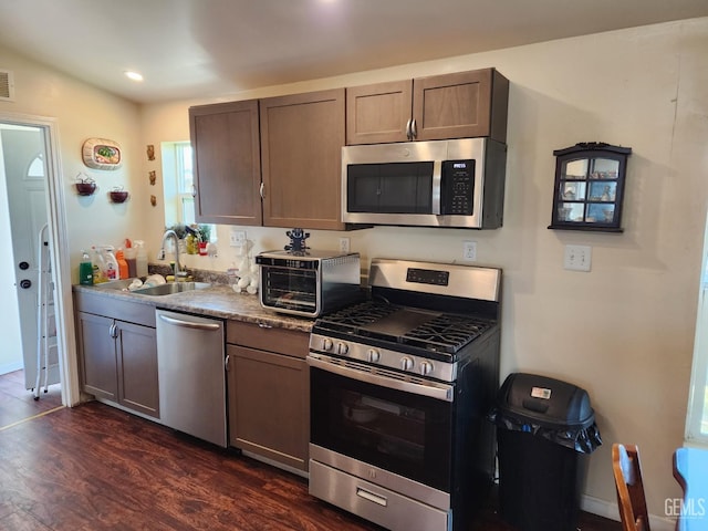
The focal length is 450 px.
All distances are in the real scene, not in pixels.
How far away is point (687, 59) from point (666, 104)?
0.59 feet

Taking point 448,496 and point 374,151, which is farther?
point 374,151

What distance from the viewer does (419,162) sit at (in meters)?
2.07

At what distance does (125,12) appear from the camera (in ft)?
7.36

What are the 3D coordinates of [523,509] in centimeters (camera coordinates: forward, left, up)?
(199, -75, -108)

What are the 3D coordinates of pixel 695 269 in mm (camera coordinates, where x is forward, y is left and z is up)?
(1882, -1437, -16)

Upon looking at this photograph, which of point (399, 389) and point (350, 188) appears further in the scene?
point (350, 188)

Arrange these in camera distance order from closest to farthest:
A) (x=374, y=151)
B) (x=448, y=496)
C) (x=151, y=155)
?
1. (x=448, y=496)
2. (x=374, y=151)
3. (x=151, y=155)

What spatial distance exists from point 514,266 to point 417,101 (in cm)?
94

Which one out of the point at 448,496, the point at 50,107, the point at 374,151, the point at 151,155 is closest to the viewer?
the point at 448,496

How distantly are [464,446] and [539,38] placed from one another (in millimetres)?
1856

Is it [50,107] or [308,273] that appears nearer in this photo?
[308,273]

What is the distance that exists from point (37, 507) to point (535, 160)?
2.98 metres

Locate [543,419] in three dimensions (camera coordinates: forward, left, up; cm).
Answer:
(190, -81, -66)

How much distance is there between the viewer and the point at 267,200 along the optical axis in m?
2.65

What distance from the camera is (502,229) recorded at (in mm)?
2273

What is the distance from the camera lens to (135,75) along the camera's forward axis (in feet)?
9.97

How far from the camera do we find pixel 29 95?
2.92 m

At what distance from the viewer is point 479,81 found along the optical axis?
1939 millimetres

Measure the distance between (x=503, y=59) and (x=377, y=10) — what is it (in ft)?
2.23

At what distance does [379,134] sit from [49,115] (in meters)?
2.37

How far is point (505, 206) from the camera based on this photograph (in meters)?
2.25

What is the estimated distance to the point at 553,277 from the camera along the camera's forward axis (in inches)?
85.5
